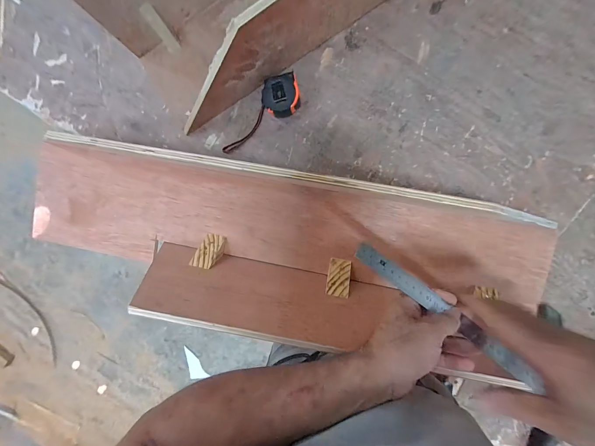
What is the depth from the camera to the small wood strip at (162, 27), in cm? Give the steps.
Edge pixels: (142, 4), (177, 52)
Physical span across the line of sight ≈ 10.5 cm
Span in pixels = √((177 - 142)² + (52 - 4)²) = 59 px
Focal length ≈ 270 px
Distance = focal length · physical span / span in pixels = 270 · 10.5 / 59 = 48.1 cm
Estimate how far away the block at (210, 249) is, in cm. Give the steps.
Edge pixels: (221, 235), (199, 267)
Physical span across the line of sight ≈ 7.3 cm
Span in pixels = √((221 - 199)² + (267 - 235)²) = 39 px
Distance = focal length · physical span / span in pixels = 270 · 7.3 / 39 = 50.5 cm
